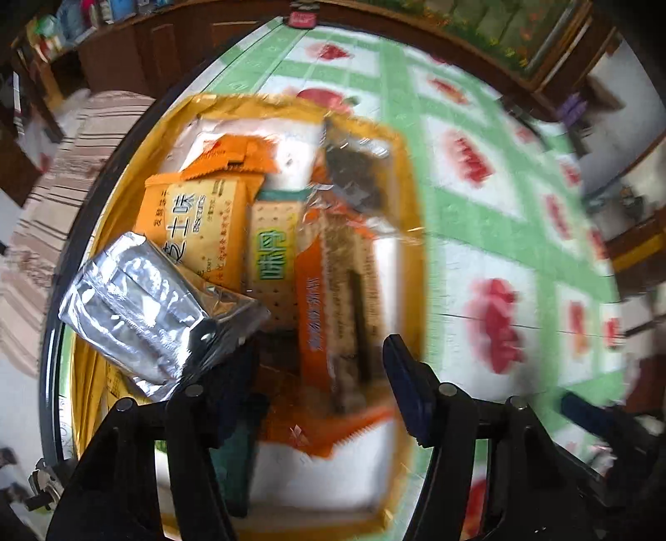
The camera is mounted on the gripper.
Tell me how far into the scene the surface at 491,89 sits, measured from the camera.
Answer: 15.9 inches
Is the surface at 339,410 less than 3 inches out from the lens? (yes/no)
Answer: no
Any idea how far the surface at 364,450 is from the surface at 159,363?
Answer: 5.1 inches
Along the viewing direction, how far away is the surface at 159,363?
Answer: 3.2 inches
Between the surface at 157,288 and the surface at 230,280, what's closest to the camera?
Answer: the surface at 157,288
